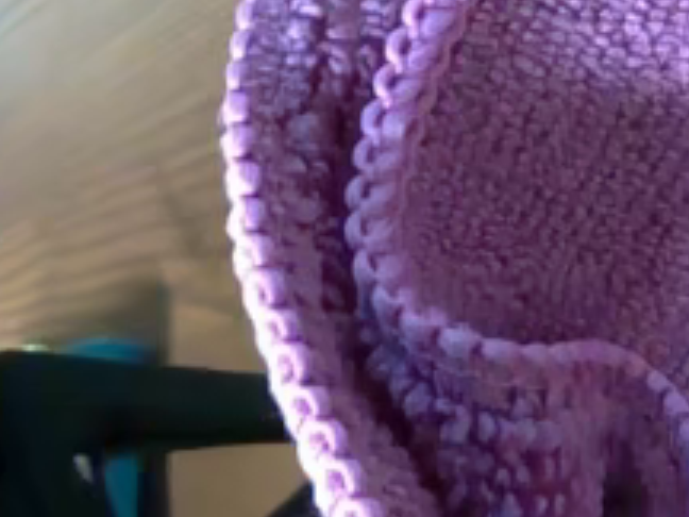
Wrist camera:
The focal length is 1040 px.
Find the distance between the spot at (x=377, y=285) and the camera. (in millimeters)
The depth is 96mm.
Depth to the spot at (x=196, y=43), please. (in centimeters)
Around 42.0cm.
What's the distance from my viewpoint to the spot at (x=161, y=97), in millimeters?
It's roughly 439mm from the lens.
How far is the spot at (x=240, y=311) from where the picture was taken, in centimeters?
36.1cm, roughly.
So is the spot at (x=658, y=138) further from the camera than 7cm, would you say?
yes
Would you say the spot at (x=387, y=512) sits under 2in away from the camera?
no
